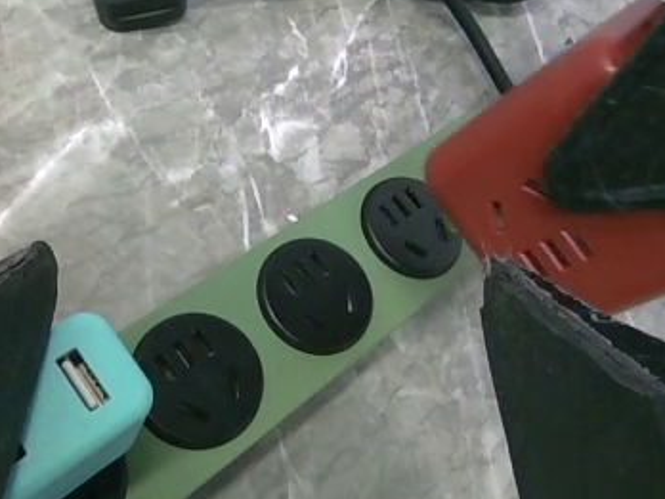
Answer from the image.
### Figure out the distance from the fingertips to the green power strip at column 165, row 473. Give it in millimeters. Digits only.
74

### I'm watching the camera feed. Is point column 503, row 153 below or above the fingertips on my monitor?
above

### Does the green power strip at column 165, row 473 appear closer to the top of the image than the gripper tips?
no

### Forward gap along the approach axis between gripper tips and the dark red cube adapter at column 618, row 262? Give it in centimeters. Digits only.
1.1

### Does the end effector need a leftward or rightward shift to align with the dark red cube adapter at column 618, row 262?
right

